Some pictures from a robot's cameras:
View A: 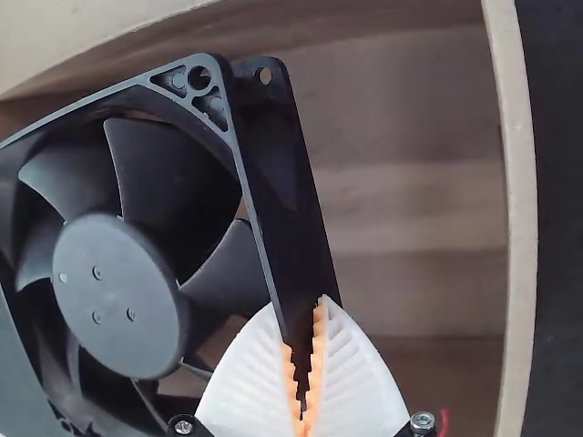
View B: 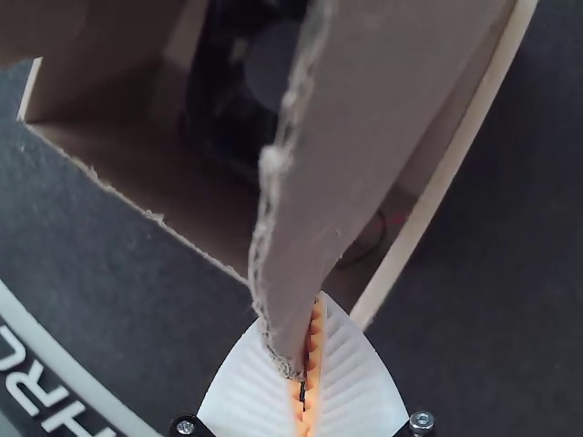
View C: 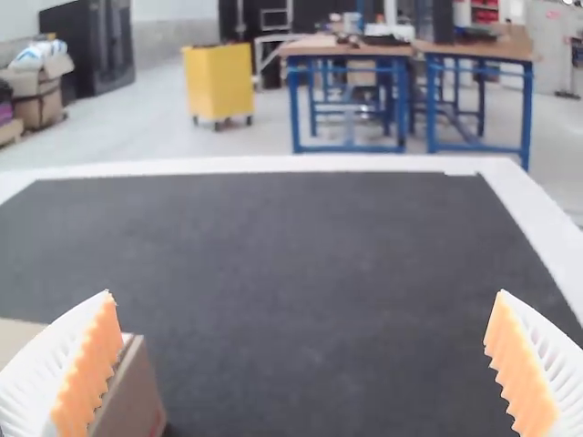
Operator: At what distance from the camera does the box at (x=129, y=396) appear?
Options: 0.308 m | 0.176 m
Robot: 0.308 m
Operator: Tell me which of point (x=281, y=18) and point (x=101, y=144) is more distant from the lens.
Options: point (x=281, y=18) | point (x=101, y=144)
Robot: point (x=281, y=18)
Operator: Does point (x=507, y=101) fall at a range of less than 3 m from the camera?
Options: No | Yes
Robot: No
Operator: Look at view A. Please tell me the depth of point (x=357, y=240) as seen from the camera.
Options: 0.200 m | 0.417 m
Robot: 0.200 m
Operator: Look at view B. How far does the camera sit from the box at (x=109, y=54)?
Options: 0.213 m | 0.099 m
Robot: 0.213 m
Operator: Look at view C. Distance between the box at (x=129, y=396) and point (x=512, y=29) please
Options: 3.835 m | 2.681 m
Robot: 3.835 m
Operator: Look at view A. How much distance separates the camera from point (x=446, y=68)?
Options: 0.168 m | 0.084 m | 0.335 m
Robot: 0.168 m
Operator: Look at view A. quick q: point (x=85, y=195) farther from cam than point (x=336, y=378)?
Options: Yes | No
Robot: Yes
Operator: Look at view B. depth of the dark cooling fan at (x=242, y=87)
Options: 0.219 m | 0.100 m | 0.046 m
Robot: 0.219 m
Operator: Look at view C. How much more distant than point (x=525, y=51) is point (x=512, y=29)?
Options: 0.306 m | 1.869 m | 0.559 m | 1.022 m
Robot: 0.559 m
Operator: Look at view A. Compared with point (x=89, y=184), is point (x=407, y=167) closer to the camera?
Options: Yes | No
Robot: No
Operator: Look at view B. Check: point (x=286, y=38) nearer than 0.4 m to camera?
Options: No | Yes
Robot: Yes
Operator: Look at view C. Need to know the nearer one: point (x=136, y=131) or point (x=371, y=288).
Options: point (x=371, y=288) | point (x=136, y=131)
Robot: point (x=371, y=288)
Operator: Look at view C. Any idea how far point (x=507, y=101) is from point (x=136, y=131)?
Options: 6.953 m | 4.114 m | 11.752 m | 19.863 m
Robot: 4.114 m
